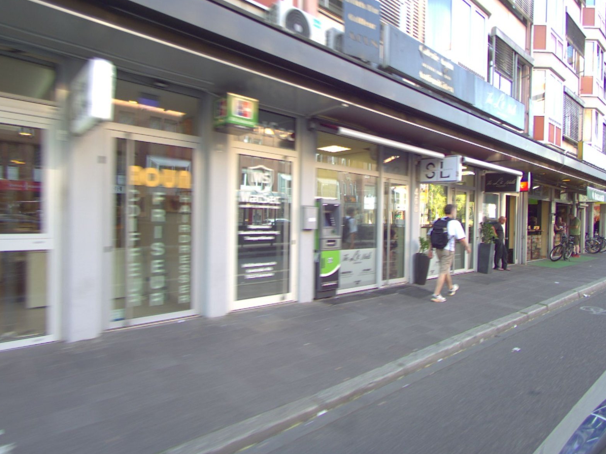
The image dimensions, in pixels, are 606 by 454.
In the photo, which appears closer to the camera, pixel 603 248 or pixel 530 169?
pixel 530 169

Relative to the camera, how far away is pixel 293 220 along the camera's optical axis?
6289mm

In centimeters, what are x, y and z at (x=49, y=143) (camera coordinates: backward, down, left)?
(-397, -85, 267)

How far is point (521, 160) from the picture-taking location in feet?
36.2

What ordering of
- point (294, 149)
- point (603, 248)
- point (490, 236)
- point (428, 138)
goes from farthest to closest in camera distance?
point (603, 248) > point (490, 236) > point (428, 138) > point (294, 149)

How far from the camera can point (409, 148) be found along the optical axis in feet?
23.6

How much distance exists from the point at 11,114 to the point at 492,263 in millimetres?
10879

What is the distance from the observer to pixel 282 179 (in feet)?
20.3

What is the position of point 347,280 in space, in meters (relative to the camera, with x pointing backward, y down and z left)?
(-7.15, 0.96, -0.82)

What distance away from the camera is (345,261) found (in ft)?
23.4

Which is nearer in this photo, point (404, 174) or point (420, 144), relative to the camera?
point (420, 144)

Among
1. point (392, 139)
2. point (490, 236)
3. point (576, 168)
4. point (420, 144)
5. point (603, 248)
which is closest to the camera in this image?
point (392, 139)

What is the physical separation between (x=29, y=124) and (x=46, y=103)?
285 millimetres

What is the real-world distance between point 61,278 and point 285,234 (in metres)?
3.18

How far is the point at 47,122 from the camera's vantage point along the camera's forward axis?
12.9 feet

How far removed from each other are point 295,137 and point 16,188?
3.91 m

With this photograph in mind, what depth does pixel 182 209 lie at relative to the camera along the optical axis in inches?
234

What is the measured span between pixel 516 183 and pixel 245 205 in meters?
9.51

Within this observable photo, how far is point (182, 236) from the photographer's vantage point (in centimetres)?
555

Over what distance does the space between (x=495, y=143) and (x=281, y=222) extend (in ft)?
19.6

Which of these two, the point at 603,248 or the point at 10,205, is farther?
the point at 603,248

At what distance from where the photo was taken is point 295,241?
626cm

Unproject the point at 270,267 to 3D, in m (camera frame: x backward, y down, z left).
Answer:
(-5.92, 0.60, 0.50)
